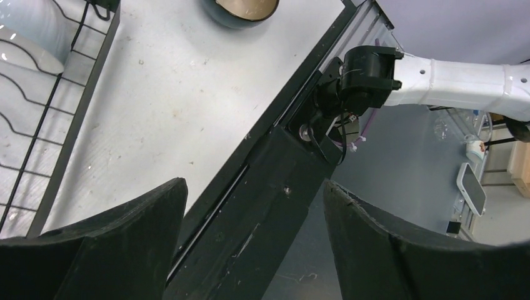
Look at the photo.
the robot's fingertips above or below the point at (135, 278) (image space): above
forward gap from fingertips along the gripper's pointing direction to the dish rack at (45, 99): 15.6 centimeters
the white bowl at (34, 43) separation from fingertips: 23.0 centimeters
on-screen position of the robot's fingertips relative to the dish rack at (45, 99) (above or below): below
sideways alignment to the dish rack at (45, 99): left 24.6 centimeters
